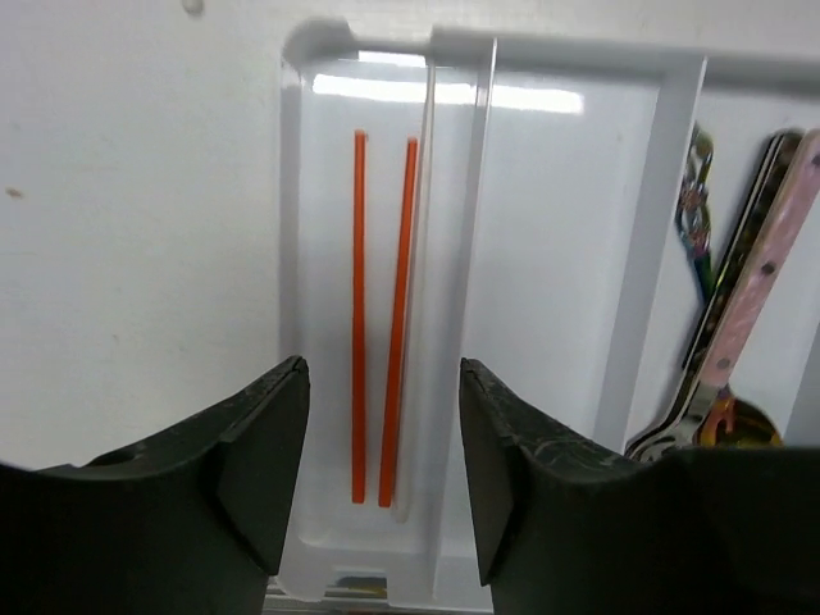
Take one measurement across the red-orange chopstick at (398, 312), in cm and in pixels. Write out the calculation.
Real span ≈ 19.0 cm
Opposite edges: (385, 507), (411, 138)
Span in the image = √((411 − 385)² + (507 − 138)²) = 370 px
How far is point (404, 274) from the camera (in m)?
0.239
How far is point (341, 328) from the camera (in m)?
0.247
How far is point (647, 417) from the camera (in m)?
0.259
